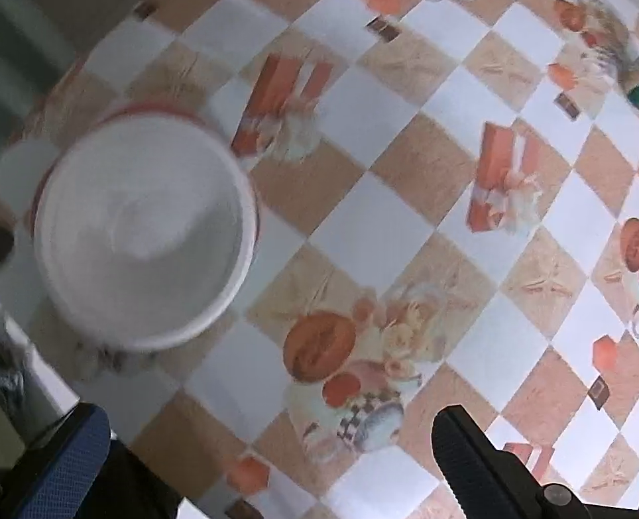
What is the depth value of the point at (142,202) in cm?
24.0 cm.
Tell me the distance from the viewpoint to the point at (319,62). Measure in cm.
28.7 cm.
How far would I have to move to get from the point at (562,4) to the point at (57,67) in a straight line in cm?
84.1 cm.
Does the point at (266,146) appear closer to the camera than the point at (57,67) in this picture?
Yep.
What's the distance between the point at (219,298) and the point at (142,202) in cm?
9.0 cm.
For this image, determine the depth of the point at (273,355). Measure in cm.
25.8 cm.
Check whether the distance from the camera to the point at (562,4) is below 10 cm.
Nope.
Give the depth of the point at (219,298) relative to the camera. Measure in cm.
20.4 cm.
